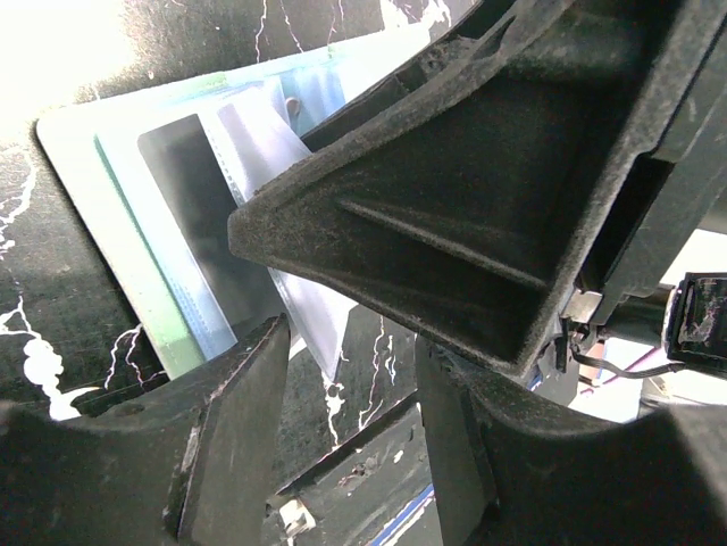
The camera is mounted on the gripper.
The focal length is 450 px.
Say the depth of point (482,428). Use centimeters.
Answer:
Approximately 7.2cm.
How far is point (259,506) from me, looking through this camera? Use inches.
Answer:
Approximately 4.4in.
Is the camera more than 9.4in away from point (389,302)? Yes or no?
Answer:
No.
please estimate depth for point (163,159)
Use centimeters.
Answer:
Approximately 13.3cm.
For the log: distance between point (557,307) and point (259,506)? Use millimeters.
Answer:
Approximately 86mm.
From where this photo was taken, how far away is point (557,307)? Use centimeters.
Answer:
Approximately 8.5cm.
